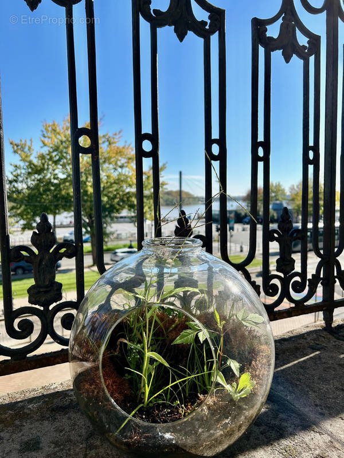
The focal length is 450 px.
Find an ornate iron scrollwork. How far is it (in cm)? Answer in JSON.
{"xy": [43, 263], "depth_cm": 77.1}
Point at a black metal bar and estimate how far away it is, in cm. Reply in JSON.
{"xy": [75, 156], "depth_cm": 79.6}
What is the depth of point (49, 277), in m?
0.78
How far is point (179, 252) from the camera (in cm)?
60.2
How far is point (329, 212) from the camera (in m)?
1.03
